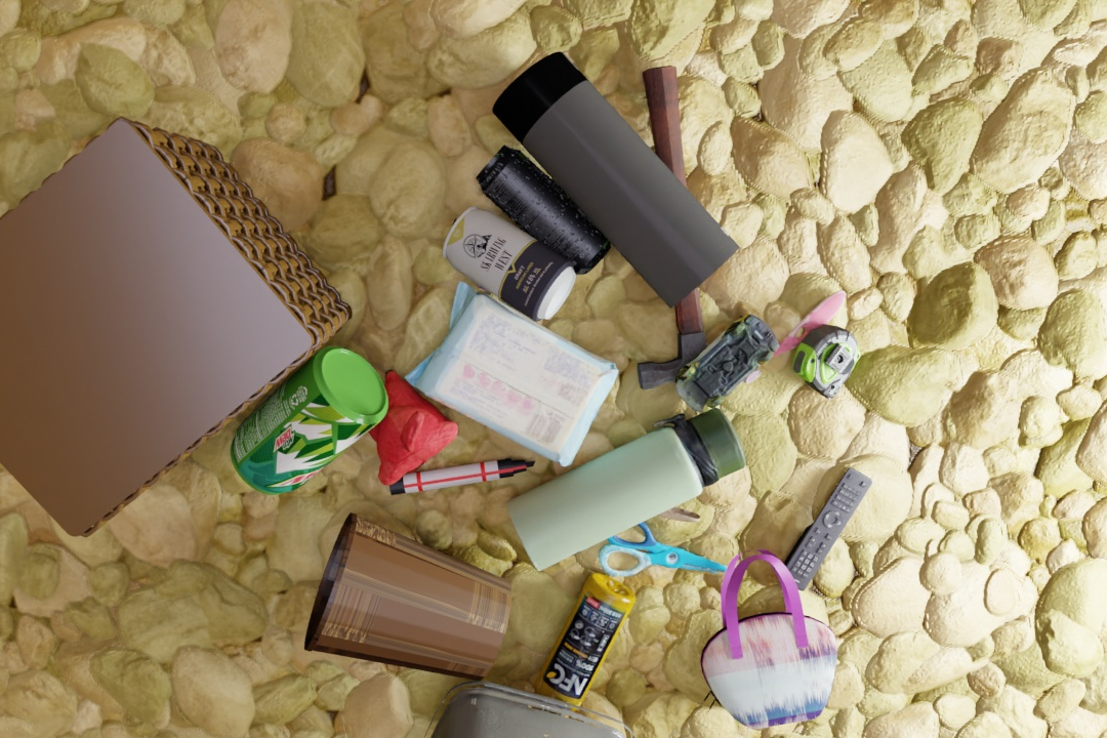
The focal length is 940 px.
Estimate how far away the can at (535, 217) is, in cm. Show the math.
Endpoints: (489, 160), (597, 264)
Physical size ≈ 14.0 cm
Apparent size = sqrt((597 - 489)^2 + (264 - 160)^2) = 150 px
Distance from the camera = focal length * physical size / apparent size = 940 * 14.0 / 150 = 87.7 cm
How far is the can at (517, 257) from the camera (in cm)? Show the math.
Endpoints: (451, 226), (565, 301)
Physical size ≈ 12.6 cm
Apparent size = sqrt((565 - 451)^2 + (301 - 226)^2) = 136 px
Distance from the camera = focal length * physical size / apparent size = 940 * 12.6 / 136 = 87.1 cm
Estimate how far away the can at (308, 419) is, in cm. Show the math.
Endpoints: (245, 482), (371, 365)
Physical size ≈ 15.8 cm
Apparent size = sqrt((371 - 245)^2 + (482 - 365)^2) = 172 px
Distance from the camera = focal length * physical size / apparent size = 940 * 15.8 / 172 = 86.3 cm
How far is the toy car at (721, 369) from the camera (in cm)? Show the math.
Endpoints: (684, 403), (770, 327)
Physical size ≈ 10.9 cm
Apparent size = sqrt((770 - 684)^2 + (403 - 327)^2) = 115 px
Distance from the camera = focal length * physical size / apparent size = 940 * 10.9 / 115 = 89.1 cm
